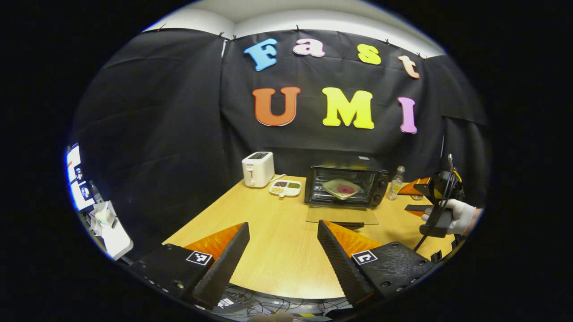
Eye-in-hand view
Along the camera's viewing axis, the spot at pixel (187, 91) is 0.584 meters out.
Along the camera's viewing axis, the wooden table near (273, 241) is 0.384 meters out.
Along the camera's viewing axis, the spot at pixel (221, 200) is 0.596 meters out.
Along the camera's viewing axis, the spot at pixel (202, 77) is 0.634 meters out.
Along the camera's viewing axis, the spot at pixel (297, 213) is 0.532 meters out.
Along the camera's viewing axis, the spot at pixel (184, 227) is 0.382 meters out.
